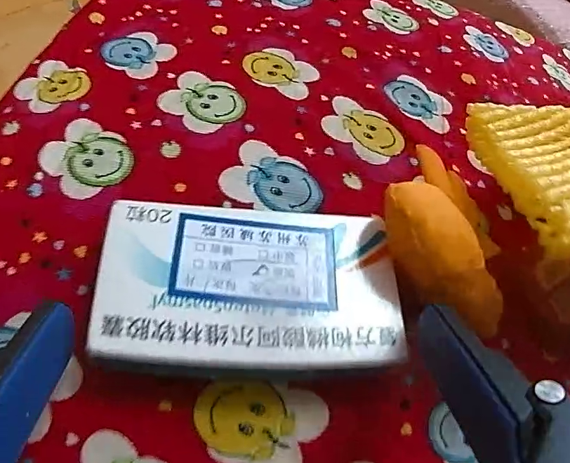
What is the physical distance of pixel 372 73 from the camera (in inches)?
8.60

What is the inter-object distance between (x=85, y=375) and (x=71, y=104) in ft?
0.394

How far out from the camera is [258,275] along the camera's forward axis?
0.400 ft

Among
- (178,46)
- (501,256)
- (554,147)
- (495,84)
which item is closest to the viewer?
(554,147)

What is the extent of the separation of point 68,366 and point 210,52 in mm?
164

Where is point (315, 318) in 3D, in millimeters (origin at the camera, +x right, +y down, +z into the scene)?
(9, 24, 119)

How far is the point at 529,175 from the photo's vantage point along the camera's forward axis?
11.5 cm

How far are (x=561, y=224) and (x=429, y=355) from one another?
51mm

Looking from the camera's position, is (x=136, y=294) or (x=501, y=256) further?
(x=501, y=256)

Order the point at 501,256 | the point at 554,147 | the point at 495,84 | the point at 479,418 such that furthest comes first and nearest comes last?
1. the point at 495,84
2. the point at 501,256
3. the point at 554,147
4. the point at 479,418

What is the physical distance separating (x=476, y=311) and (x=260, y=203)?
0.086 meters

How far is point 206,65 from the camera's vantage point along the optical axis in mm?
200

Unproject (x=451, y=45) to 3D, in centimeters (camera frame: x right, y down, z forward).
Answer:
(11.3, -11.9, 25.1)

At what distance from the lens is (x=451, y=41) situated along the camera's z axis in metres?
0.254

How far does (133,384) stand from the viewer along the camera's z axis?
0.117 metres

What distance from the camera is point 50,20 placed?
108.4 centimetres

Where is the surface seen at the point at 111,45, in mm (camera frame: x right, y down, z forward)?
(-90, -96, 197)

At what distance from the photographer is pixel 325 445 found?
117 mm

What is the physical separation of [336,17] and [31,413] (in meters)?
0.259

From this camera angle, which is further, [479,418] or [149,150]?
[149,150]

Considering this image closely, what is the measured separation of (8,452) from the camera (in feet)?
0.217

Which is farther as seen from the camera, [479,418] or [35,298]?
[35,298]

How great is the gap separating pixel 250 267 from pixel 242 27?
0.527 feet
